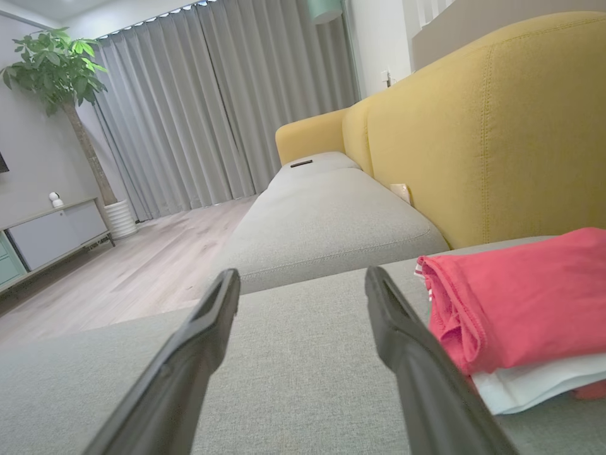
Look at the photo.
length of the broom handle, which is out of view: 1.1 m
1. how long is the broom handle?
the broom handle is 1.1 m long.
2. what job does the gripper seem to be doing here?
probably folding or stacking clothes
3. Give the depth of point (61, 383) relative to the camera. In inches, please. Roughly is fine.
From the lens, point (61, 383) is about 14 inches away.
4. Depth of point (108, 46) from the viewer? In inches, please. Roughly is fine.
Measured from the camera, point (108, 46) is 140 inches away.
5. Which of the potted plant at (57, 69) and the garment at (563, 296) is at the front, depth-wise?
Of the garment at (563, 296) and the potted plant at (57, 69), the one nearer the lens is the garment.
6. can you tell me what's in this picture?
a gripper is held over a grey and yellow sofa with folded red and white fabric on it, in a room with grey curtains, a tall plant and a low cabinet.
